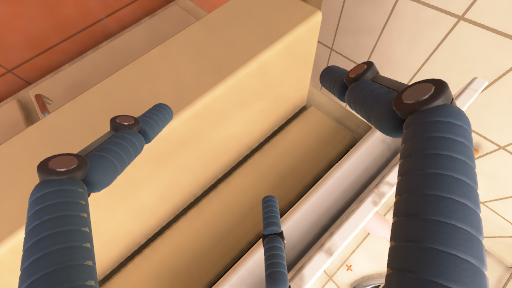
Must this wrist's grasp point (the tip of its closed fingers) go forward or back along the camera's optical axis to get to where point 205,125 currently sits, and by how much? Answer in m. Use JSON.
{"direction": "forward", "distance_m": 0.108}

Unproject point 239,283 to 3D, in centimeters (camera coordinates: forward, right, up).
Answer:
(26.0, -2.1, -17.8)

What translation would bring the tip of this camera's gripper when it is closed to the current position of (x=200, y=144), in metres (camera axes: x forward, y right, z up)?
(0.130, -0.079, -0.006)

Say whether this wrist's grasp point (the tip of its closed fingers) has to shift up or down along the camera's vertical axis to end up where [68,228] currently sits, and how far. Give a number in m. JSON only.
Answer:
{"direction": "down", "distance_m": 0.031}

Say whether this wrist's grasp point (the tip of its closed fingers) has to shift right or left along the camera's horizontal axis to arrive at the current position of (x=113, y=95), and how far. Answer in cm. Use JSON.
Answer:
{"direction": "left", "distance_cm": 17.9}

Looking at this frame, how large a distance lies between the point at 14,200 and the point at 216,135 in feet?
0.74

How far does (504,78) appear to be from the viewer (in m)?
0.77

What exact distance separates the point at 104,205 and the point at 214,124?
0.543 ft

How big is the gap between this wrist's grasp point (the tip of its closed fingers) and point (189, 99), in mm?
118

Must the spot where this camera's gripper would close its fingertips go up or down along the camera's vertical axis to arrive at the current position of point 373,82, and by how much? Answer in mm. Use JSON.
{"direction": "up", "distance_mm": 22}

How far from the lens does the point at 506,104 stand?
81.2cm

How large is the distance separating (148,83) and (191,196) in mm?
220

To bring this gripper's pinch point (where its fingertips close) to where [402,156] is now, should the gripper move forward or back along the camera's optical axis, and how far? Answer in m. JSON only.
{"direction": "back", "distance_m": 0.108}

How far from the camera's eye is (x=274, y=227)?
0.548ft

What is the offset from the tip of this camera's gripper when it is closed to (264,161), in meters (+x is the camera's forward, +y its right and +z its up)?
(0.247, 0.019, -0.041)

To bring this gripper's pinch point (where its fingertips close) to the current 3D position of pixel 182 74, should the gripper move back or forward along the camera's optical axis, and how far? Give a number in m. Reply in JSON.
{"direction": "forward", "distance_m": 0.095}

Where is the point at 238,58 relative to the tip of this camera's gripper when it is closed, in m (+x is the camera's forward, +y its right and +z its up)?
(0.096, -0.021, 0.105)

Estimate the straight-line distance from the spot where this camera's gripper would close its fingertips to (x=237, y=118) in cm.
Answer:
15.7

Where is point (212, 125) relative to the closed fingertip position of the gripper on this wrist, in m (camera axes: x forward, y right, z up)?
(0.119, -0.059, 0.021)

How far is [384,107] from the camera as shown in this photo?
74mm
